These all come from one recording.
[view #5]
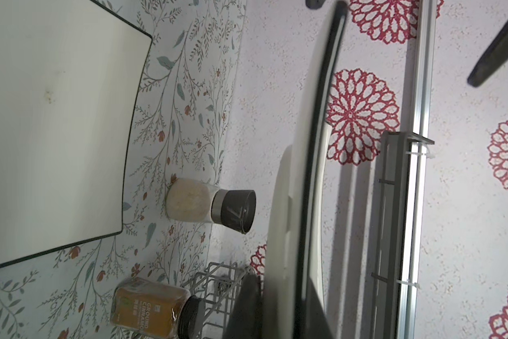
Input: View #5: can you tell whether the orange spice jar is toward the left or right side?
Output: left
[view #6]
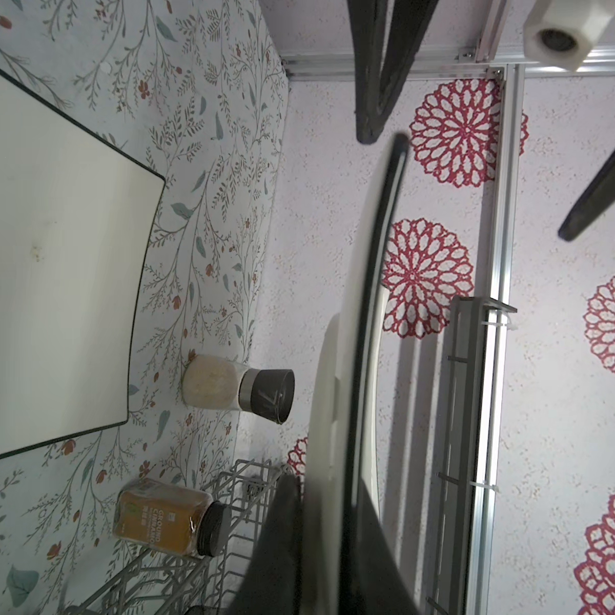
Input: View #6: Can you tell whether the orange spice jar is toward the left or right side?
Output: left
